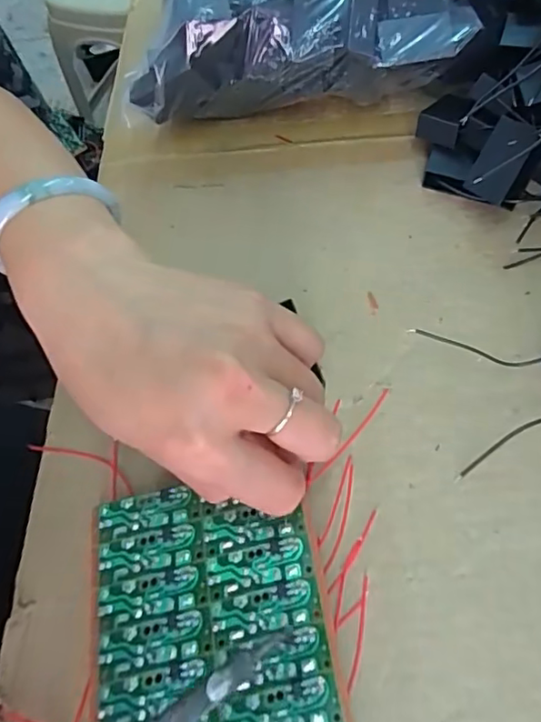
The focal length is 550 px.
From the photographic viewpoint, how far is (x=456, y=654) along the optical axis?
26.0 cm

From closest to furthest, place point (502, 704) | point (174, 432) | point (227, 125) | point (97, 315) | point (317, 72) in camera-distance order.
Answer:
1. point (174, 432)
2. point (97, 315)
3. point (502, 704)
4. point (317, 72)
5. point (227, 125)

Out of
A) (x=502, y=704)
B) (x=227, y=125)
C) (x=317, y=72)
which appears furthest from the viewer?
(x=227, y=125)

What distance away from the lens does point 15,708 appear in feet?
0.902

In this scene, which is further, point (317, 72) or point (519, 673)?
point (317, 72)

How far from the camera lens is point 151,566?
275 mm

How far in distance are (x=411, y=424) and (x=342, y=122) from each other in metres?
0.217

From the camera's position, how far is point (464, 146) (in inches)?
12.65

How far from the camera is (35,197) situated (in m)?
0.255

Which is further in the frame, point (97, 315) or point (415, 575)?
point (415, 575)

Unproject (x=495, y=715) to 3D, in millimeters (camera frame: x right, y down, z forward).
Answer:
(90, 128, 252)

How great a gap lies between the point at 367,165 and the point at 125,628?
279 millimetres

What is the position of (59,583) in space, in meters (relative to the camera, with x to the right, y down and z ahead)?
(-0.091, 0.088, 0.291)

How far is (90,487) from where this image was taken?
304 mm

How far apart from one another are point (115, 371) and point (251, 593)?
0.379 ft

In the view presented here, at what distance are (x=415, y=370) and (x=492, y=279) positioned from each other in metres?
0.075

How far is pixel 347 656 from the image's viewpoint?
26.4cm

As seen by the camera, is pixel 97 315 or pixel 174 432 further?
pixel 97 315

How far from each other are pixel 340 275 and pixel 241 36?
0.525ft

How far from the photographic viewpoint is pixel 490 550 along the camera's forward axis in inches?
10.62

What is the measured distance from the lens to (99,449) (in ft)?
1.003

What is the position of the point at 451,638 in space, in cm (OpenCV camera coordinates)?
(7.7, 10.6, 26.2)

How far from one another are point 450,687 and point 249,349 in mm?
158
